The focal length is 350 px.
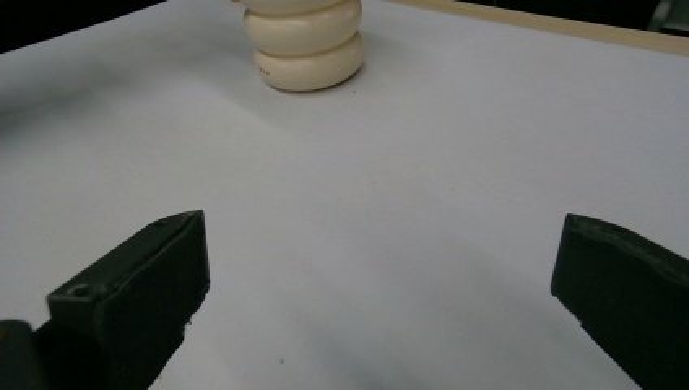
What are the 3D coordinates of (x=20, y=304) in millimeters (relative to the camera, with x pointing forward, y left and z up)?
(193, 178, -60)

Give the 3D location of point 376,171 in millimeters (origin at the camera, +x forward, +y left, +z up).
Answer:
(234, -22, 16)

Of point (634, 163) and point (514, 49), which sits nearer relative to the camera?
point (634, 163)

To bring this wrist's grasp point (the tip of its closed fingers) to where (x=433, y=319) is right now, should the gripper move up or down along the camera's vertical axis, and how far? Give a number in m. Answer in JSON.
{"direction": "down", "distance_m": 0.048}

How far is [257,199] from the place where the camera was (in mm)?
229

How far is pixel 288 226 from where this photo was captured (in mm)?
210

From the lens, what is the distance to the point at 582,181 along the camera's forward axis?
20.8cm

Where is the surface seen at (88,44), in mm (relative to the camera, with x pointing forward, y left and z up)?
(467, 340, 203)

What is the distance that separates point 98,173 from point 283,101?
6.14 inches

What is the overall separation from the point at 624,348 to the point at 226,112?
30.4 cm

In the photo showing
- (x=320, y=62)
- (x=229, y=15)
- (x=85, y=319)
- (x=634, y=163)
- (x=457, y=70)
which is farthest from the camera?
(x=229, y=15)

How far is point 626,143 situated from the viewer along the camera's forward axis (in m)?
0.225

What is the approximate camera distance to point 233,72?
1.188ft

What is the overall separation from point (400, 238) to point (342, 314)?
54mm

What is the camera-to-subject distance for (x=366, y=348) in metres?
0.156

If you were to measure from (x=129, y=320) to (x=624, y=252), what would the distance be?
3.64 inches

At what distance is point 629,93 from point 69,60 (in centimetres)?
58.9

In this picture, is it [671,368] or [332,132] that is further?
[332,132]

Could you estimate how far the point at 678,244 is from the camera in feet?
0.561

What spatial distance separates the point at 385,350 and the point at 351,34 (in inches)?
9.87

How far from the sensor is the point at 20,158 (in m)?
0.294

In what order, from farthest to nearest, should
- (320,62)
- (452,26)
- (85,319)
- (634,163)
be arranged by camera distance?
(452,26) > (320,62) > (634,163) > (85,319)

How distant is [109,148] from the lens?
0.950ft

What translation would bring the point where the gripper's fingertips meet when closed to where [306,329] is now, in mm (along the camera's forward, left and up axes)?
(53, 26, -54)

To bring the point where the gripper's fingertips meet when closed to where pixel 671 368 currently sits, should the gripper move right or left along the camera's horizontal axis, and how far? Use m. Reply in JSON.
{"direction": "right", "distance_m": 0.051}

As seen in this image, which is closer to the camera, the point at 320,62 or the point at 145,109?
the point at 320,62

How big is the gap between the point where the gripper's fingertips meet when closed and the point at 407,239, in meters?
0.087
